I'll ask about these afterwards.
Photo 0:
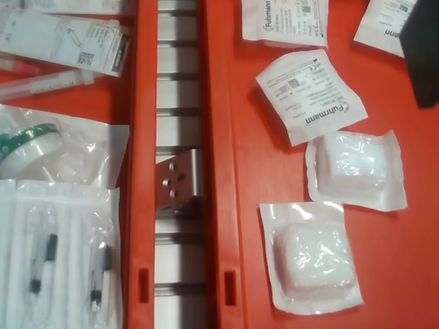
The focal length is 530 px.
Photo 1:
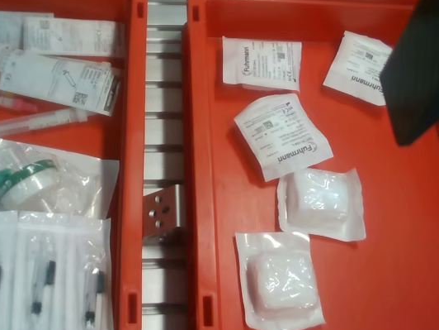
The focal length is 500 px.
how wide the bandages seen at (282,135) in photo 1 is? approximately 0.069 meters
